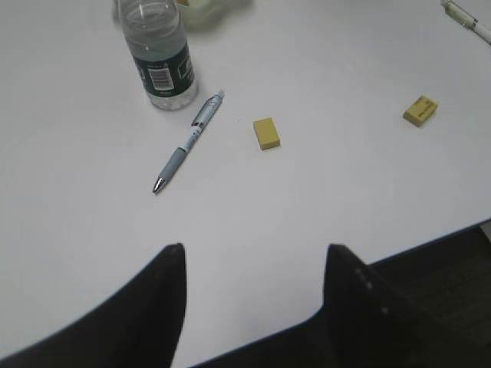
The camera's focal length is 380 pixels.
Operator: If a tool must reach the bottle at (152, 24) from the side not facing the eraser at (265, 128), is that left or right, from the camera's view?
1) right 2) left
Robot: 2)
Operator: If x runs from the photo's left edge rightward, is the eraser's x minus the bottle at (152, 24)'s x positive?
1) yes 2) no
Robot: 1)
